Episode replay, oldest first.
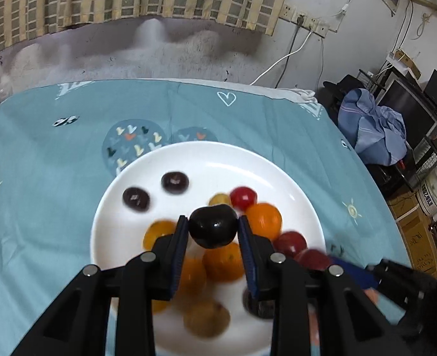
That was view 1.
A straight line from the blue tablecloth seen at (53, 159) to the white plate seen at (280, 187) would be 32.3 centimetres long.
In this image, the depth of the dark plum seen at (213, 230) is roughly 11.0 centimetres.
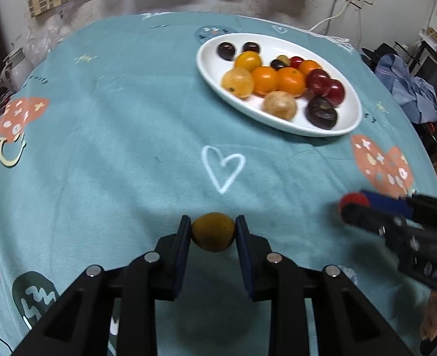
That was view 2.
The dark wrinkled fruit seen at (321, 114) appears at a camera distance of 20.7 centimetres.
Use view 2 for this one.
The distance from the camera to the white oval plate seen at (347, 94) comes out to 24.8 centimetres.
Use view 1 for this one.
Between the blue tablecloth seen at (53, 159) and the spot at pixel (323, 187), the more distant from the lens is the spot at pixel (323, 187).
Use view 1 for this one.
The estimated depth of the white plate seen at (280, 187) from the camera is 25.4 centimetres.
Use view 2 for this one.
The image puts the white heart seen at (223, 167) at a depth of 18.5 centimetres.
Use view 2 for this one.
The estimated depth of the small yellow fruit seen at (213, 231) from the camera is 10.9 centimetres.
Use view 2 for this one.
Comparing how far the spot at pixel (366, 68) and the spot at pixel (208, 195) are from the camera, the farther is the spot at pixel (366, 68).
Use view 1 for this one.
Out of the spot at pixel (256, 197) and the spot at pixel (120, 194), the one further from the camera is the spot at pixel (256, 197).
